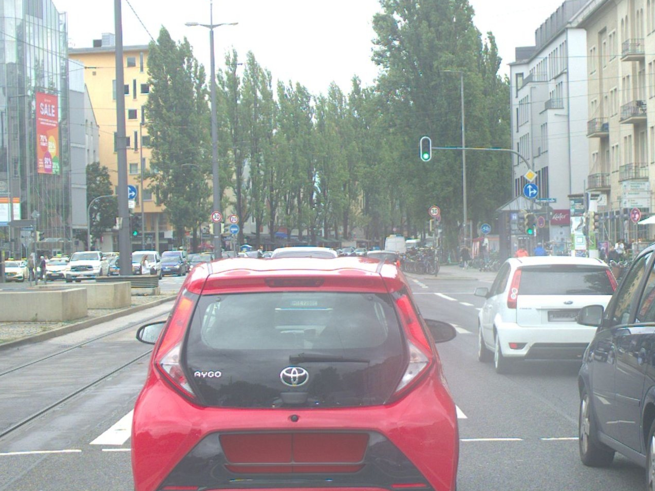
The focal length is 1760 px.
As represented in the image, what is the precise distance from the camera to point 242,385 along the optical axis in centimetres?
812

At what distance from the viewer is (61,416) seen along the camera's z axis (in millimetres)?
16178

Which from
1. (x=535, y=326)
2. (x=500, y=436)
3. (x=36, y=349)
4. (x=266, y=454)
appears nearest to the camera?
(x=266, y=454)

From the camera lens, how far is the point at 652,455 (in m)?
10.0

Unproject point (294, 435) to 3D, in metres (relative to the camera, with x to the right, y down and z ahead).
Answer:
(-0.16, 0.87, 8.13)

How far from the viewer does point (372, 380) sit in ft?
26.8

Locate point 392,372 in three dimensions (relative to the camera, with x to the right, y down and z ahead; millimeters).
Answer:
(306, 591, 8270)

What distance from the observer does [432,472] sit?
809cm

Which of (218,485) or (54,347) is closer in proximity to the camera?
(218,485)

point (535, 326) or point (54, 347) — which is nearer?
point (535, 326)

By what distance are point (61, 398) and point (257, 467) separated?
33.6 feet

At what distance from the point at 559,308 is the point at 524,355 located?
687mm

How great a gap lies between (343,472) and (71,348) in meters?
20.2

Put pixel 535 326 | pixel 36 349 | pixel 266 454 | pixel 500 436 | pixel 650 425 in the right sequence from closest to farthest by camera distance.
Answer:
1. pixel 266 454
2. pixel 650 425
3. pixel 500 436
4. pixel 535 326
5. pixel 36 349

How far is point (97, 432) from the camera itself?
48.0 ft

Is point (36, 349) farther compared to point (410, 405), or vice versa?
point (36, 349)

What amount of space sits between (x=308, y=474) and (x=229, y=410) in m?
0.47

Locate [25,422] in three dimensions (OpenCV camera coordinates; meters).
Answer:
(-2.64, 1.54, 15.41)

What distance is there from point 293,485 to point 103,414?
8354 millimetres

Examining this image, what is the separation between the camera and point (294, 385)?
26.7 feet

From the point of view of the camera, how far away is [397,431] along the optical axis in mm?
8124

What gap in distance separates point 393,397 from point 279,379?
0.54m

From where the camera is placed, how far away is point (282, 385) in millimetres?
8158
